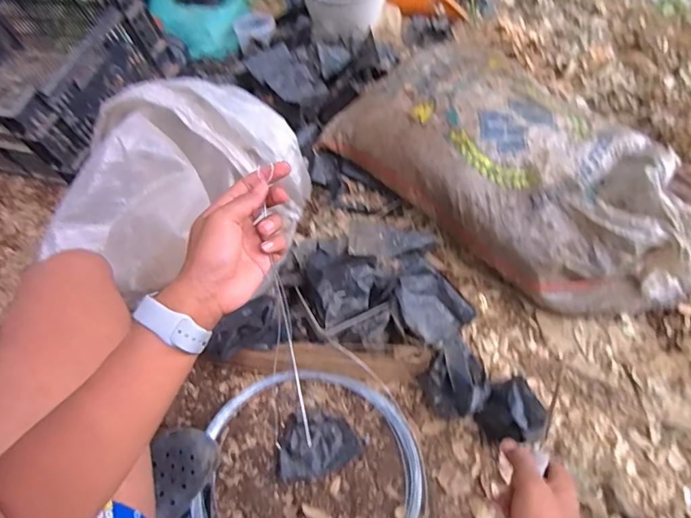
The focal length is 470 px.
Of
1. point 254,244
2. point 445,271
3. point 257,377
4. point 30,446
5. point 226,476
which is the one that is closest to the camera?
point 30,446

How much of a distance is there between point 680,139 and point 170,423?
113.8 centimetres

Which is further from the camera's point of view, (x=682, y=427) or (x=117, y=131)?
(x=682, y=427)

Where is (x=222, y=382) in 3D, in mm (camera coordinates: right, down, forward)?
(-221, 221, 818)

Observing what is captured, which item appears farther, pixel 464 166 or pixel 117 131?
pixel 464 166

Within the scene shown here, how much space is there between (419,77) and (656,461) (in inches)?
33.40

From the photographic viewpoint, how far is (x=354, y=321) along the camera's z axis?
0.823 metres

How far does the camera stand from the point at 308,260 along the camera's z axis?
2.766 ft

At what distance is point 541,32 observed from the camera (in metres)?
1.273

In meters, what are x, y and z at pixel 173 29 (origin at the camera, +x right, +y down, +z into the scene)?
(-0.508, -0.671, 1.349)

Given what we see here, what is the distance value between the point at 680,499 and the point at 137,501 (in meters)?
0.849

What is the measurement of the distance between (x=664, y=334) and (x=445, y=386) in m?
0.519

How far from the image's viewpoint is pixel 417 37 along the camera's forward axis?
5.354 feet

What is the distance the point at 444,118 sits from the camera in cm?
92.2

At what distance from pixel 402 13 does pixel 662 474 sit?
1.551 meters

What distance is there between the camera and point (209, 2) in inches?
55.42

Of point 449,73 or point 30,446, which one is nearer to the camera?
point 30,446

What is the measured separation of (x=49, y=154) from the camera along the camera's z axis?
2.920ft

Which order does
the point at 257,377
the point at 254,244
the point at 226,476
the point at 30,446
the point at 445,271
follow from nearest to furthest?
the point at 30,446 → the point at 254,244 → the point at 226,476 → the point at 257,377 → the point at 445,271

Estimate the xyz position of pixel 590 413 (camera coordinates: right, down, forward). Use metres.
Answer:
(0.441, 0.280, 0.860)

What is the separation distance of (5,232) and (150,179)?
0.433 metres

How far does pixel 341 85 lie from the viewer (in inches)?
41.25

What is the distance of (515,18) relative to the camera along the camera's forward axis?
4.166 feet
